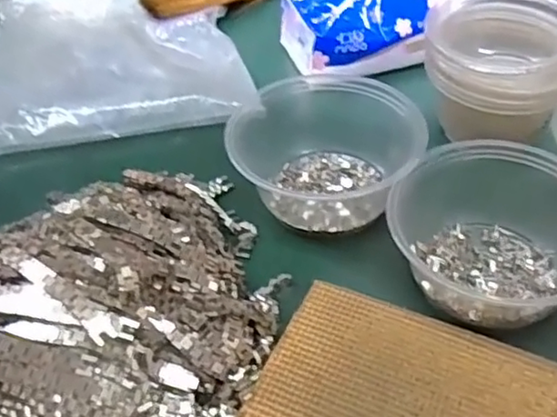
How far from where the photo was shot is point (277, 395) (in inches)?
14.07

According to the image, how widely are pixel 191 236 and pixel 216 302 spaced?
5.6 centimetres

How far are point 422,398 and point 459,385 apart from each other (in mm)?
23

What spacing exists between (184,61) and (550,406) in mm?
418

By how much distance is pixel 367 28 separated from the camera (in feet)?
1.813

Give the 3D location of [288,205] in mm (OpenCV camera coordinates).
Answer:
(7, -2, 458)

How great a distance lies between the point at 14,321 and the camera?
0.339 meters

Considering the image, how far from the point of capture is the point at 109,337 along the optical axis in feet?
1.107

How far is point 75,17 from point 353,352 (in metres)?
0.454

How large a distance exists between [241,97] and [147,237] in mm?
209

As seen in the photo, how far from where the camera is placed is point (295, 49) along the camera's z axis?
0.597 m

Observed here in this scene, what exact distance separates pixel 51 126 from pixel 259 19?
0.258m

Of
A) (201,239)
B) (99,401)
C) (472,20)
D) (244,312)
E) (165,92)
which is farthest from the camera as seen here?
(165,92)

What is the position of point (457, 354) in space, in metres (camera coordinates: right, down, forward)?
(0.106, 0.087, 0.365)

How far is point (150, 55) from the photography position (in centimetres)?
59.0

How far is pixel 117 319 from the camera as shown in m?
0.345

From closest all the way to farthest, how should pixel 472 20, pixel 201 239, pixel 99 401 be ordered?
pixel 99 401 → pixel 201 239 → pixel 472 20

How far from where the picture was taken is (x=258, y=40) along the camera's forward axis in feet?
2.223

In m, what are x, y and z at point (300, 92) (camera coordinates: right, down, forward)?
(0.020, -0.103, 0.566)

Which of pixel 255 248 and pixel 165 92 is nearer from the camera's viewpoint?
pixel 255 248

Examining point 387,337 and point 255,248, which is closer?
point 387,337

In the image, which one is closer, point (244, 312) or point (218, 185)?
point (244, 312)

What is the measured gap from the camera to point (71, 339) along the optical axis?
1.101 ft
